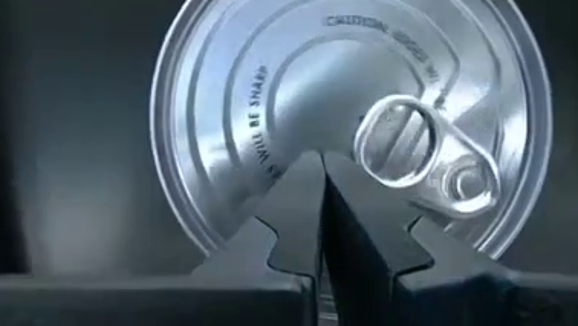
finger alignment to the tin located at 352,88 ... right 0.7 cm, up 1.7 cm
